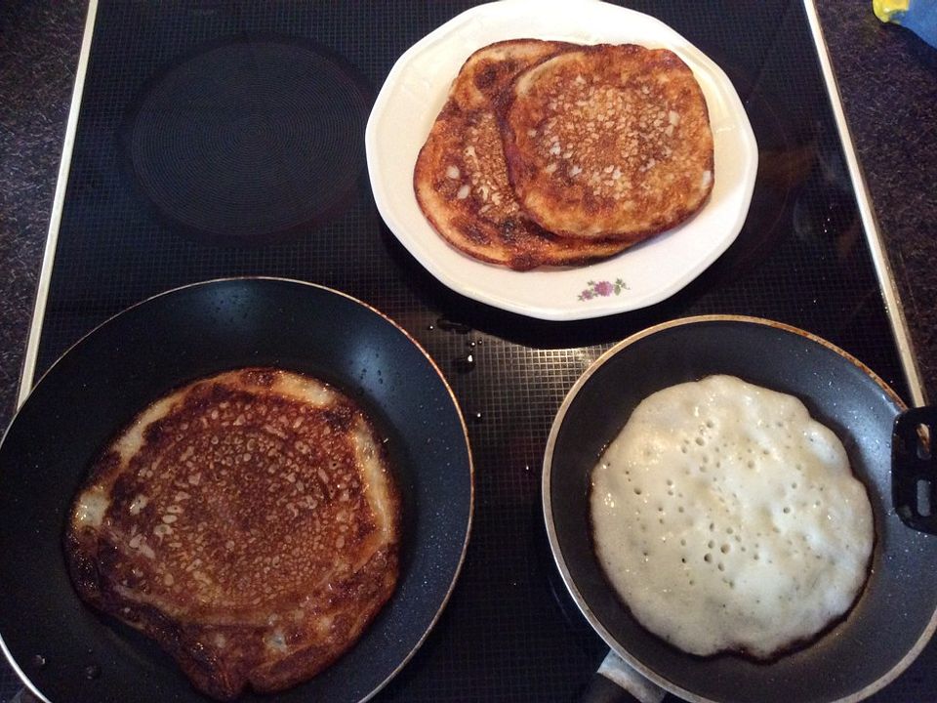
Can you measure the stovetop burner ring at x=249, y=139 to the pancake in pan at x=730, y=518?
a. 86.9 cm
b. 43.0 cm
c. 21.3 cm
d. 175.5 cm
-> b.
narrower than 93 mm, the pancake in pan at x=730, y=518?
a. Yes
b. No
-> b.
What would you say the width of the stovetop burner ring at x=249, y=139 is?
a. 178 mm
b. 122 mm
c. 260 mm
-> a.
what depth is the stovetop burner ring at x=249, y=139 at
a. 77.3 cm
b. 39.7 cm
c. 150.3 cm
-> a.
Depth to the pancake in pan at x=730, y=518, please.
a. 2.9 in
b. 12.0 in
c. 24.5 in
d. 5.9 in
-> c.
